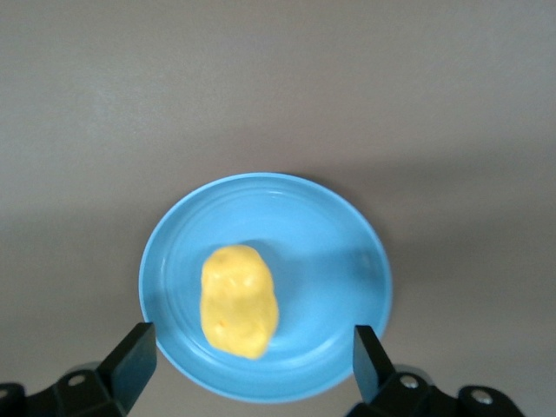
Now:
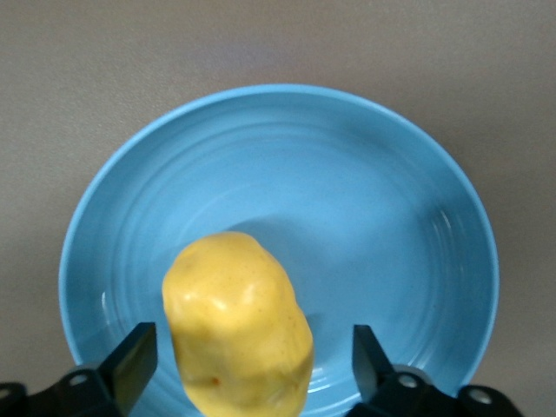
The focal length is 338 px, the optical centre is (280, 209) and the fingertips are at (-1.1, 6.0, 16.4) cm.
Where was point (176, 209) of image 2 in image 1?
[214, 225]
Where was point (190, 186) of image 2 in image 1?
[225, 214]
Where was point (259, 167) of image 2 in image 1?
[264, 211]
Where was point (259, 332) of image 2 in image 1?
[251, 301]
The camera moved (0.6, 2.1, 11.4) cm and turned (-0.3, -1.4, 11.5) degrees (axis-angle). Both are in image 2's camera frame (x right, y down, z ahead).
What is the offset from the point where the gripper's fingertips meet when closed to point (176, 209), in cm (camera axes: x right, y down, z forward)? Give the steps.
Match in image 1: (214, 225)
Lens distortion: small
With the camera's turn undone = (214, 225) rotated by (0.3, 1.4, -11.5) degrees = (227, 235)
Parallax in x = 227 - 176 = 51 px
Pixels from centre = 227 - 280 = -53 px
Depth = (focal length * move right - pixels from centre * move ahead) / parallax = (338 * 0.6 - (-53) * 11.4) / 51 = (202.8 - (-604.2)) / 51 = 807 / 51 = 15.8 cm
Right of the camera = (x - centre x) * depth / focal length = (176 - 280) * 15.8 / 338 = -4.9 cm
Down from the camera = (y - centre y) * depth / focal length = (209 - 209) * 15.8 / 338 = 0.0 cm
Offset = (right, down, depth) - fingertips = (-4.9, 0.0, 15.8) - (-1.1, 6.0, 16.4) = (-3.8, -6.0, -0.6) cm
Between the fingers? no
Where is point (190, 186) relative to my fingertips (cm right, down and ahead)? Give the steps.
Match in image 1: (225, 214)
Lens distortion: small
With the camera's turn undone = (225, 214) rotated by (0.3, 1.4, -11.5) degrees = (235, 222)
Parallax in x = 235 - 190 = 45 px
Pixels from centre = 235 - 280 = -45 px
Depth = (focal length * move right - pixels from centre * move ahead) / parallax = (338 * 0.6 - (-45) * 11.4) / 45 = (202.8 - (-513)) / 45 = 715.8 / 45 = 15.9 cm
Right of the camera = (x - centre x) * depth / focal length = (190 - 280) * 15.9 / 338 = -4.2 cm
Down from the camera = (y - centre y) * depth / focal length = (186 - 209) * 15.9 / 338 = -1.1 cm
Offset = (right, down, depth) - fingertips = (-4.2, -1.1, 15.9) - (-1.1, 6.0, 16.4) = (-3.1, -7.1, -0.5) cm
Between the fingers? no
